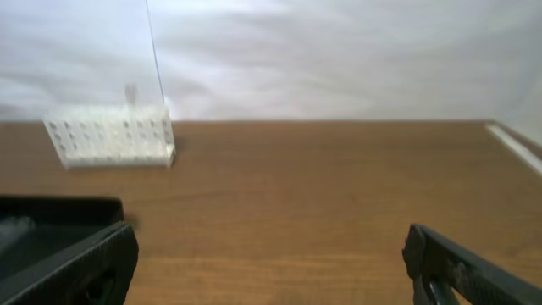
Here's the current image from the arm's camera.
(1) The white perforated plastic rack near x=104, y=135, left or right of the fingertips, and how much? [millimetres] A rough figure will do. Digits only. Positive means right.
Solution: -287
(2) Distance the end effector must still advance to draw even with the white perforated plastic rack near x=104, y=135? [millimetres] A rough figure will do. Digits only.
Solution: 300
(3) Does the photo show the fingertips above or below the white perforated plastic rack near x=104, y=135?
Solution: below
